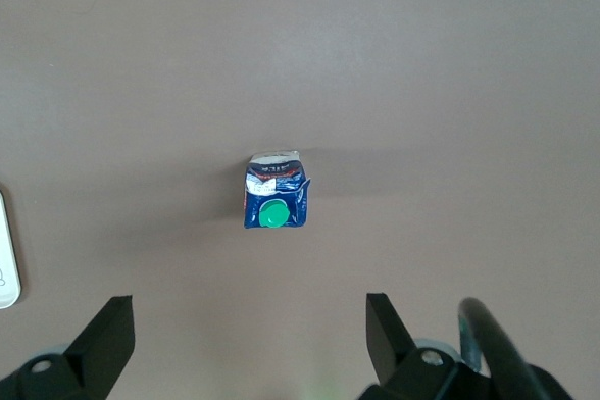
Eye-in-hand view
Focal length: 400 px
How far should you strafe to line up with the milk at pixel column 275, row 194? About 1.2 cm right.
